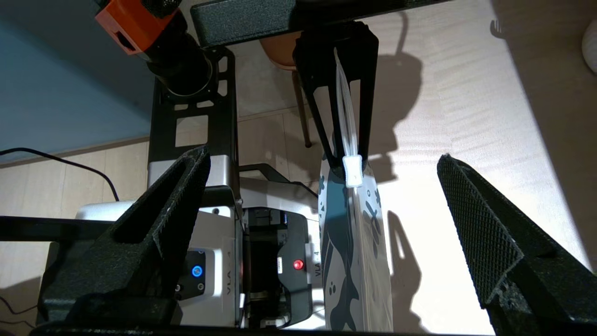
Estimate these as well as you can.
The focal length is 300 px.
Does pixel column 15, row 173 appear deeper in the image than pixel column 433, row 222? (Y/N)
Y.
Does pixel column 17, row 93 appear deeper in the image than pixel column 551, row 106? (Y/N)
Y.
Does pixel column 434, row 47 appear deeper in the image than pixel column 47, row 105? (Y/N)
N.
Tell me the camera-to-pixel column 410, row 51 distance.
Approx. 33.9 cm.
